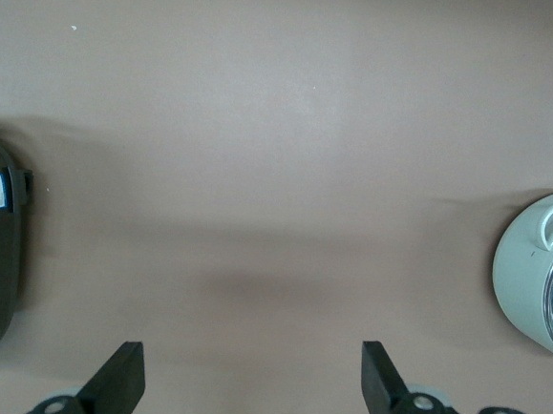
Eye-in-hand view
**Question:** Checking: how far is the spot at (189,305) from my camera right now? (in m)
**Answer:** around 0.604 m

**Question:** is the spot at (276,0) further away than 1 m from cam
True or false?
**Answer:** false

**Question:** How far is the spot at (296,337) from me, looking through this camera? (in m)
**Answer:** around 0.610 m

